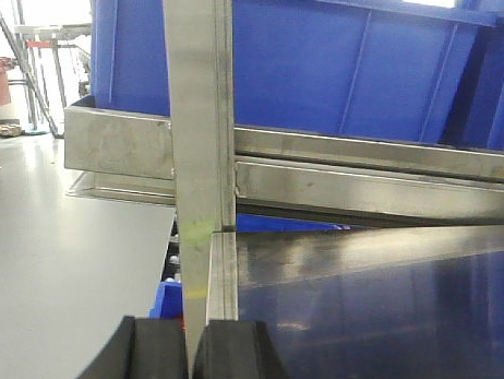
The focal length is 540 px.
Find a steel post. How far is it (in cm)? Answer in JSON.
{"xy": [200, 121], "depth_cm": 54.2}
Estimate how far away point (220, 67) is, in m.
0.522
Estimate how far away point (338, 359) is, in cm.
35.8
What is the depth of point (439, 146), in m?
0.577
